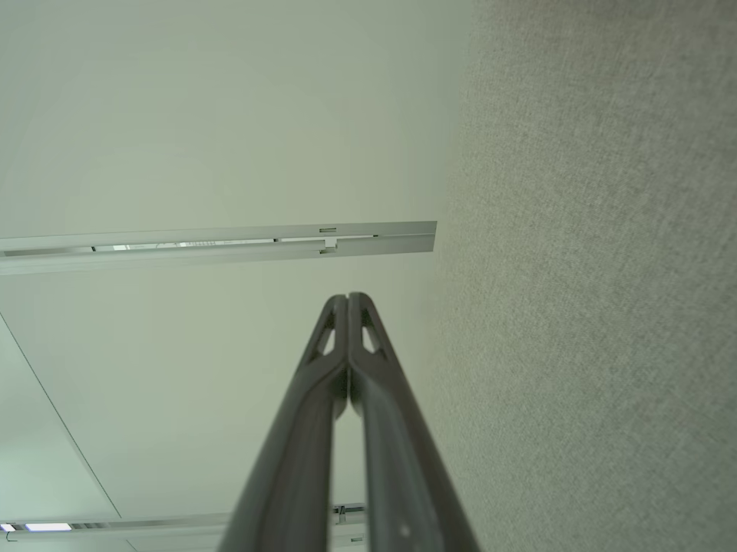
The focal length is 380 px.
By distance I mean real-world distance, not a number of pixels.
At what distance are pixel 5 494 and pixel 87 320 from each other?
0.874 m

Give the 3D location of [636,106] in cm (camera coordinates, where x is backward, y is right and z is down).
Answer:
(-15.8, 10.8, -6.8)

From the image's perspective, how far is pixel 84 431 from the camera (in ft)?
3.278

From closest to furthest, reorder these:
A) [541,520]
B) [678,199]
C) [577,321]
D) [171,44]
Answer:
[678,199], [577,321], [541,520], [171,44]

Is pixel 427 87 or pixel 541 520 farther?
pixel 427 87

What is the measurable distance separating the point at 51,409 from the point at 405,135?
114.3 centimetres

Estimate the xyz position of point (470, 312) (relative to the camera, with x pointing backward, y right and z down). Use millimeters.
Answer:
(-326, 85, 31)

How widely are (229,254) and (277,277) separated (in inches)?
4.52

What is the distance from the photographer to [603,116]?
176 millimetres

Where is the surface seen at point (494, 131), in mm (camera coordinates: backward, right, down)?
(-280, 90, -104)

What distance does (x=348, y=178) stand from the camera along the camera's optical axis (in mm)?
737

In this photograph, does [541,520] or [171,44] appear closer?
[541,520]

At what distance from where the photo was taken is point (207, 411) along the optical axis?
3.326ft

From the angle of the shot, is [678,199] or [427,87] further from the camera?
[427,87]

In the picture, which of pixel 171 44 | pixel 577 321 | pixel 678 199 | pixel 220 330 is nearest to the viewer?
pixel 678 199

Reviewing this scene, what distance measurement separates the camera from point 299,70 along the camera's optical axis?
63.1cm

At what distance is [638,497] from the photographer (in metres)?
0.164

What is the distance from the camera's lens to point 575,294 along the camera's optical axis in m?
0.198

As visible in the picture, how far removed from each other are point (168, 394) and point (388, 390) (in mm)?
1082

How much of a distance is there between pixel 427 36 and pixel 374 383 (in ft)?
2.306

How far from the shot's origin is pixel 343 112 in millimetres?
674

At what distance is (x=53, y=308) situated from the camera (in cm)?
79.6

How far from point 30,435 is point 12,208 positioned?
0.721m
